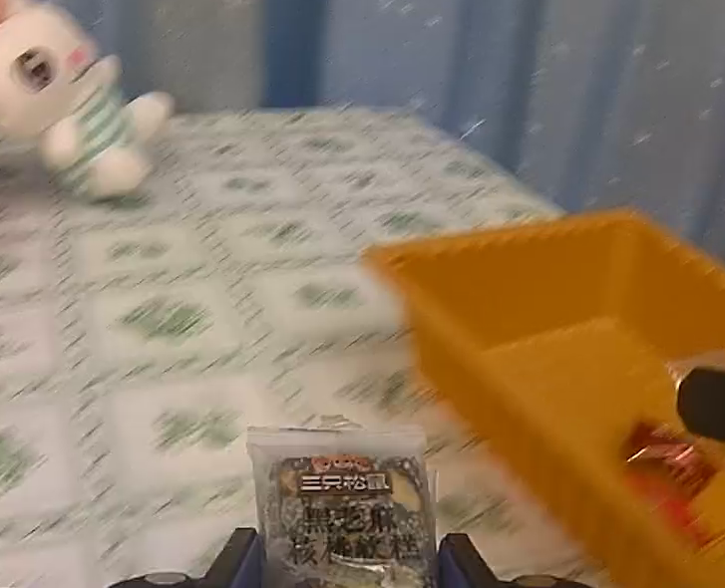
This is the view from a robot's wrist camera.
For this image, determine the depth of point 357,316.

It's 422 millimetres away.

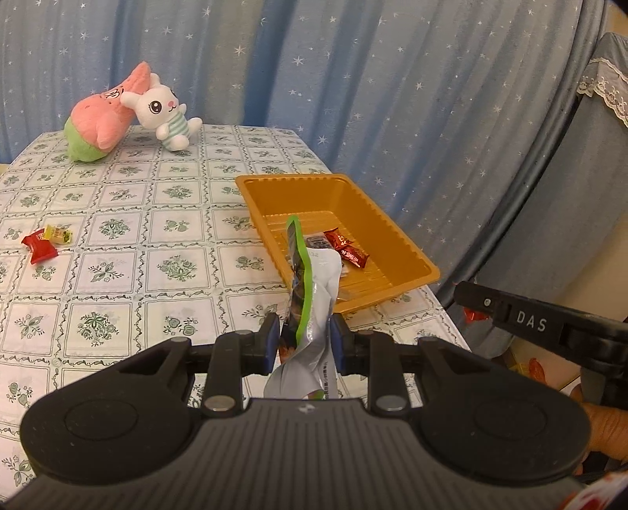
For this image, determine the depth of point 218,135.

It's 682 millimetres away.

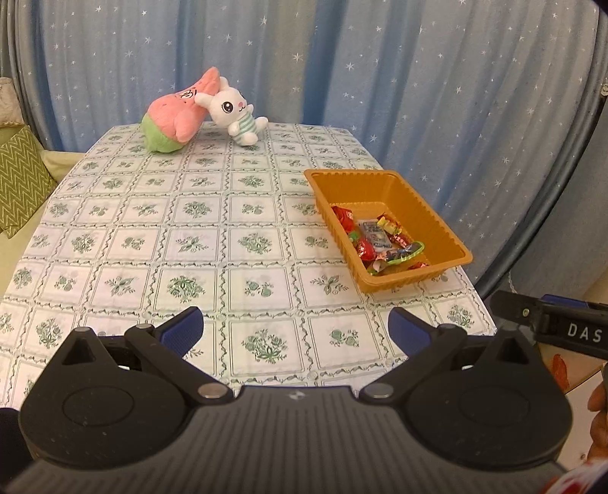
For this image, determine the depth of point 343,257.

It's 439 millimetres away.

